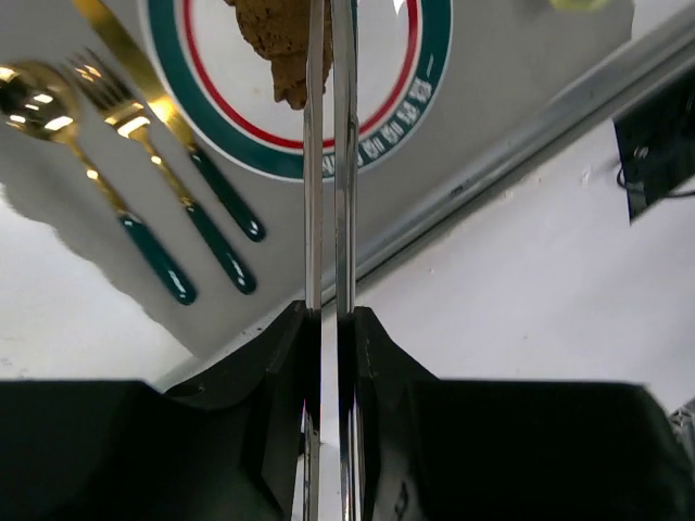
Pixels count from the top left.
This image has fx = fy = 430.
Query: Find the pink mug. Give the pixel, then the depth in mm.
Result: No pink mug in view, so I can't say.
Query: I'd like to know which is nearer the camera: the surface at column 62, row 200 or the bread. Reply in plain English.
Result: Pretty sure it's the bread.
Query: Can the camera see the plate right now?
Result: Yes
